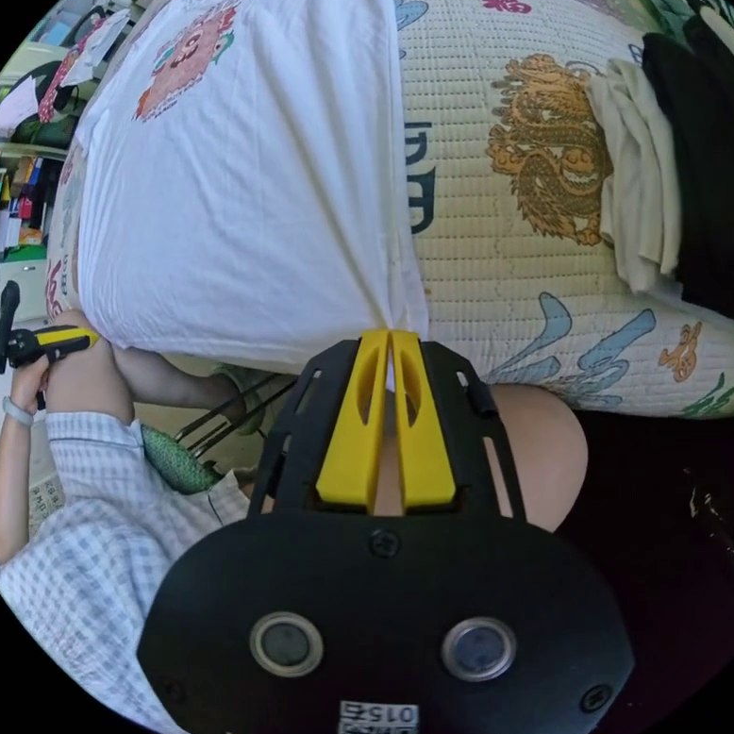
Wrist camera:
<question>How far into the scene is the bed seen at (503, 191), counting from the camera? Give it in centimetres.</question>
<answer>The depth is 13.1cm.</answer>
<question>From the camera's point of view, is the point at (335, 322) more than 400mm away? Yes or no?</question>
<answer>no</answer>
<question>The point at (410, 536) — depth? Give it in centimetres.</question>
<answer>4.9cm from the camera.</answer>
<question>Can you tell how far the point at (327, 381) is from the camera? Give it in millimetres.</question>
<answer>The camera is 92mm from the point at (327, 381).</answer>
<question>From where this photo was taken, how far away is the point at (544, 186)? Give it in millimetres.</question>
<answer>It's about 120mm away.</answer>
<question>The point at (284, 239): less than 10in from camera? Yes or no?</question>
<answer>yes</answer>
